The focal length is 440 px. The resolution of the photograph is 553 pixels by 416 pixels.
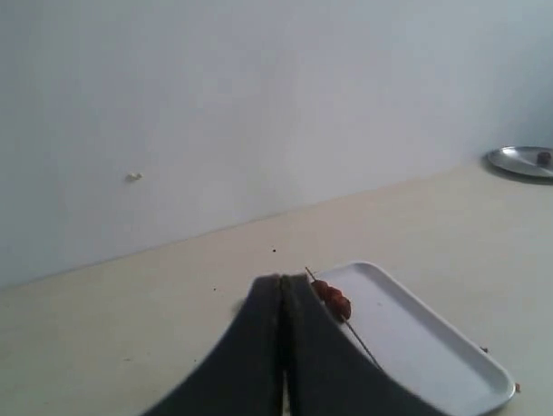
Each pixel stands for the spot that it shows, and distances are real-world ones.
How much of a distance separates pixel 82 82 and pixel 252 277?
1.106ft

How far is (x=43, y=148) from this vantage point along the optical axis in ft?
1.876

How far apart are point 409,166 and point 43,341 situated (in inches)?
27.71

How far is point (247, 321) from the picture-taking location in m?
0.092

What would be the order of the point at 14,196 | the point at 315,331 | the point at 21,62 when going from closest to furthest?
the point at 315,331, the point at 21,62, the point at 14,196

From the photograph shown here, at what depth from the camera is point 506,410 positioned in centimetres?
41.2

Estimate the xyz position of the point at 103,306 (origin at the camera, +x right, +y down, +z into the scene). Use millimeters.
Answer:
(-221, 126, 580)

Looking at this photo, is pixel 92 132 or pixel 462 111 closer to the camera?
pixel 92 132

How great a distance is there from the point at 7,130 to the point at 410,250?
1.856 ft

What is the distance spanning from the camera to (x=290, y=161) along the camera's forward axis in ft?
2.502

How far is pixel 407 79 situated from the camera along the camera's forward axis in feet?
2.628

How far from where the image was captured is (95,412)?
1.403 ft

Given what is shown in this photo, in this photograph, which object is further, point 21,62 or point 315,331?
point 21,62

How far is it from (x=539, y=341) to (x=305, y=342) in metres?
0.501

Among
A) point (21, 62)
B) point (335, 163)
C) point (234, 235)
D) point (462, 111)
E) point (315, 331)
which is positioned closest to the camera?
point (315, 331)

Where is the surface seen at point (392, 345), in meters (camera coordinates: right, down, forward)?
(0.124, 0.147, 0.490)

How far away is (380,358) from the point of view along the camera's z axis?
47.4cm

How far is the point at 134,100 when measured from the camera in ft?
1.958

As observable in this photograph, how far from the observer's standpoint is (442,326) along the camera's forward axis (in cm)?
50.8

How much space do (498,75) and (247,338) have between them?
3.224ft

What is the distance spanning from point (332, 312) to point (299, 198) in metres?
0.311

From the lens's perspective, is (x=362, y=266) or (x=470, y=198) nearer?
(x=362, y=266)

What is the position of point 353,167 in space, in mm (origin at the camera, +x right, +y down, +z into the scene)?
(144, -76, 838)
